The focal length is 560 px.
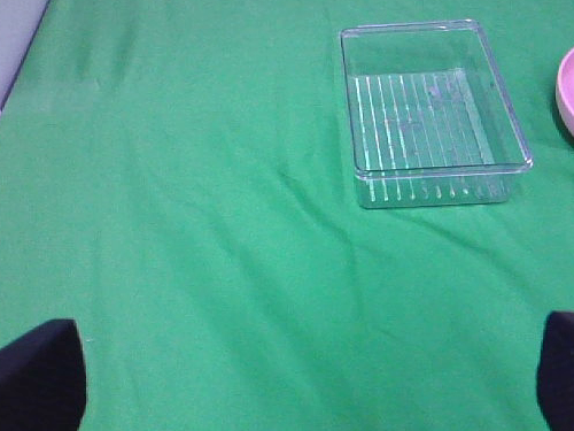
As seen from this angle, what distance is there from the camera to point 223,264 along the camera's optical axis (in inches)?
16.87

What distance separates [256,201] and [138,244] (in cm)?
9.8

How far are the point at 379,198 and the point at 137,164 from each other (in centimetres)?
21.3

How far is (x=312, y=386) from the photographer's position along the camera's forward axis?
365 millimetres

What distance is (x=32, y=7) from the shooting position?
635 millimetres

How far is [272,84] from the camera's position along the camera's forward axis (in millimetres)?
561

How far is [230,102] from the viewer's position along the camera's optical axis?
0.55 meters

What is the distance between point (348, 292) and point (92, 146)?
27.2 cm

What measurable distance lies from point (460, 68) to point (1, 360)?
1.752 feet

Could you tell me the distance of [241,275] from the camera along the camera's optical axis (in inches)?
16.60

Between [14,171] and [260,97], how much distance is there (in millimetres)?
227

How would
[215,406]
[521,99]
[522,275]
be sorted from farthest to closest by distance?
[521,99]
[522,275]
[215,406]

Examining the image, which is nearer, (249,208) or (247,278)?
(247,278)

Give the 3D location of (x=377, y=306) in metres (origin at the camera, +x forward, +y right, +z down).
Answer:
(0.399, 0.064, 0.064)

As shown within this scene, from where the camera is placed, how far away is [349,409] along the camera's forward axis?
0.35 metres

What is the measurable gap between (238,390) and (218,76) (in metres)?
0.33

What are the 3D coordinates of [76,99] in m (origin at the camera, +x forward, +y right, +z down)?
(0.561, -0.204, -0.113)

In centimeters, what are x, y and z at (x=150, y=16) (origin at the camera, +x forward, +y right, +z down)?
(64.8, -15.3, -22.5)

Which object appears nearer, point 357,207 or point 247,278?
point 247,278

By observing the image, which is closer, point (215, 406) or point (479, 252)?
point (215, 406)

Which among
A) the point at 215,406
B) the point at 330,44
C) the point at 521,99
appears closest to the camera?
the point at 215,406

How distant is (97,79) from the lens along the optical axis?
0.58 metres

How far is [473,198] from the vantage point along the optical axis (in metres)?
0.45
